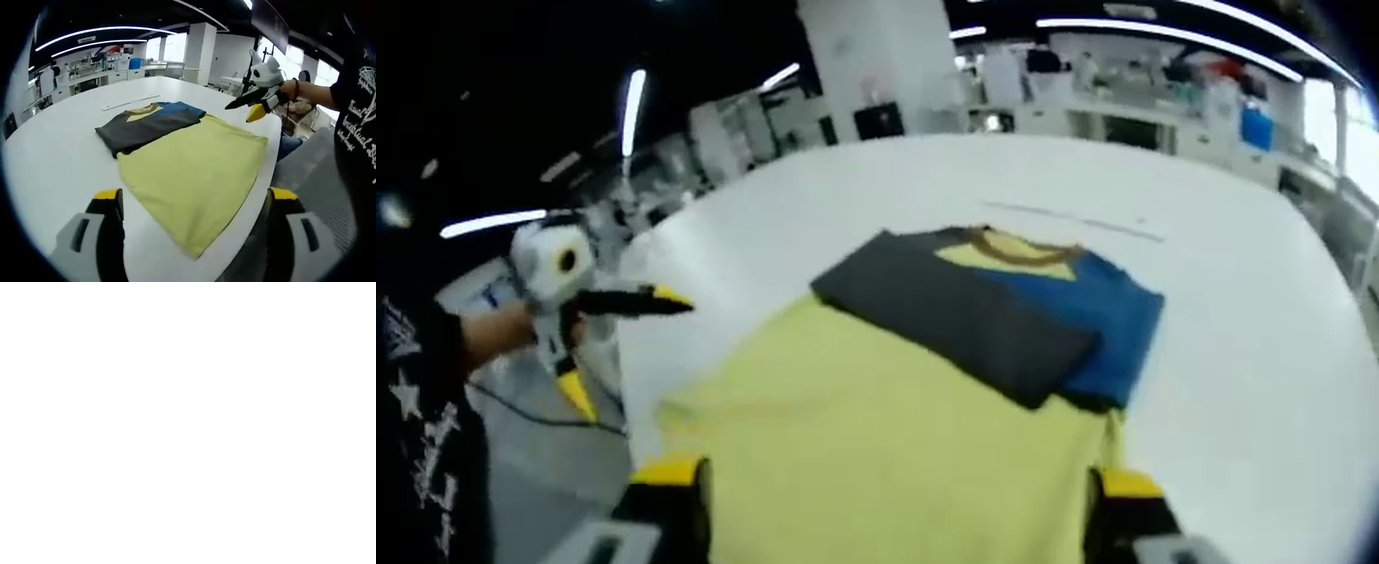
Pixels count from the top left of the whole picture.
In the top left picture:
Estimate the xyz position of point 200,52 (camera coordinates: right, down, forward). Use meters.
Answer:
(0.243, -2.964, 3.598)

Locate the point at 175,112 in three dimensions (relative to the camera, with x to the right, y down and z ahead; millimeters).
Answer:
(-64, -89, 425)

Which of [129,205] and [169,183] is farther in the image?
[169,183]

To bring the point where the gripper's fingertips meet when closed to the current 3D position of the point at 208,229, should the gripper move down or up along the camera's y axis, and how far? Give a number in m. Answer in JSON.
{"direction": "down", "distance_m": 0.082}

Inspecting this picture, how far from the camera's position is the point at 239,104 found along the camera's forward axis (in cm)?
31.5

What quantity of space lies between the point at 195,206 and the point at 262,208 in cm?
12.8

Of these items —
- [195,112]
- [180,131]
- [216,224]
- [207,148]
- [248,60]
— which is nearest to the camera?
[216,224]

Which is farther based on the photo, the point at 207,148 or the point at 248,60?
the point at 248,60

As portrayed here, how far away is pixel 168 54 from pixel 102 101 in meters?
6.120

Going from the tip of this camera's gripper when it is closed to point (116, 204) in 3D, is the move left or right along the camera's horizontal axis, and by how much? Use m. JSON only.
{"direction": "left", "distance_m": 0.057}

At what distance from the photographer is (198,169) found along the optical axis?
23.8cm

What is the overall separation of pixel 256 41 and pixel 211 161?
1.037 m

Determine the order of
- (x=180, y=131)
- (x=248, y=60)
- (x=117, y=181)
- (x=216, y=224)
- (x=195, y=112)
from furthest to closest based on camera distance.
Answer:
(x=248, y=60) → (x=195, y=112) → (x=180, y=131) → (x=117, y=181) → (x=216, y=224)

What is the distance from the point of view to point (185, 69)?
10.440 ft

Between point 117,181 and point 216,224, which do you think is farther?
point 117,181

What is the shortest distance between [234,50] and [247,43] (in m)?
0.664

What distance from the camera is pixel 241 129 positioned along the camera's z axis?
38.8cm

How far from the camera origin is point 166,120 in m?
0.368

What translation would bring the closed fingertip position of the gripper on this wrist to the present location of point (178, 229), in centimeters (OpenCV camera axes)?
(-1.9, 7.6, 1.4)

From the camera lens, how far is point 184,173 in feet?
0.737

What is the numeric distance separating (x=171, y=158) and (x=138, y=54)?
24.977ft

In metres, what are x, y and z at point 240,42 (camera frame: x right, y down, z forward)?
(1.865, -3.839, 3.628)

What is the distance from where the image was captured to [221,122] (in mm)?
412

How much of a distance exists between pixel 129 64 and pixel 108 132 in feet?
8.453

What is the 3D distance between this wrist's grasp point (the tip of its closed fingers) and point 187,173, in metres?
0.103

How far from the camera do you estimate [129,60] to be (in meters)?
1.876

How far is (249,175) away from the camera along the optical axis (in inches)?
9.33
